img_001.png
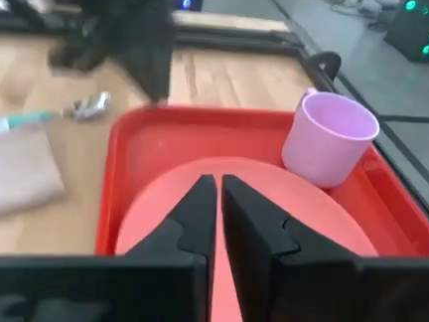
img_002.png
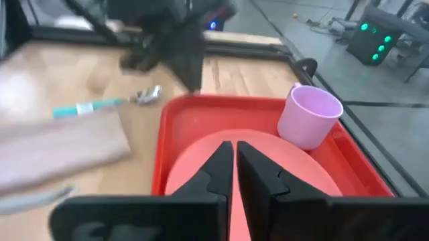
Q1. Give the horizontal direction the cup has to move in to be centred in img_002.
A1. left

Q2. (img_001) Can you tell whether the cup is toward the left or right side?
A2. right

